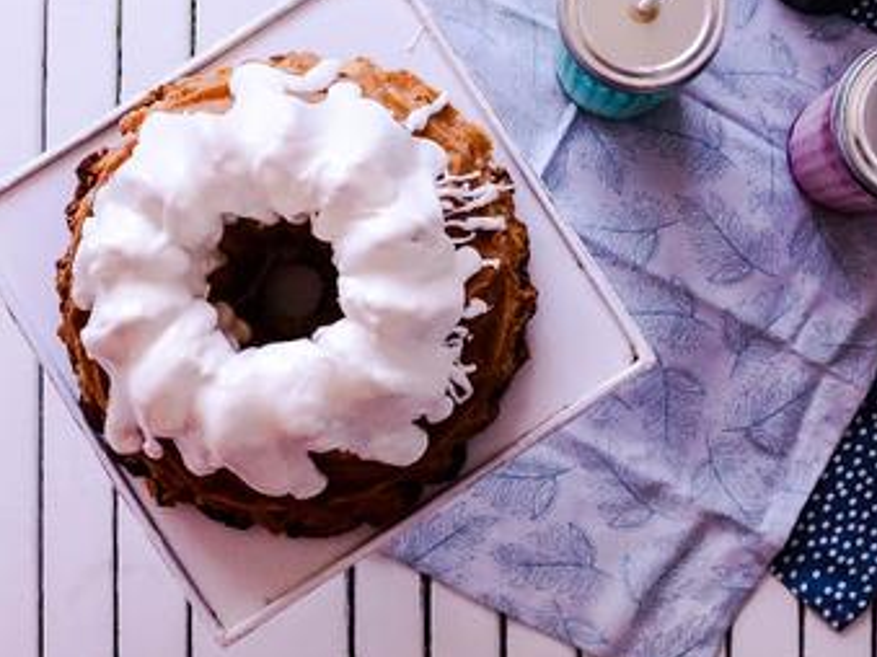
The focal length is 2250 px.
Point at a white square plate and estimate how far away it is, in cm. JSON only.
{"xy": [534, 397], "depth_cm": 102.7}
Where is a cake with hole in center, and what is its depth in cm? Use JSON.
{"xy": [296, 293], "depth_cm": 99.4}
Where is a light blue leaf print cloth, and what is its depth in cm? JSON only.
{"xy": [679, 267], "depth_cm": 121.7}
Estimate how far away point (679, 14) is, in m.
1.126
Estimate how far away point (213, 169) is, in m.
0.930
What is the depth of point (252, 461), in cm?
93.6
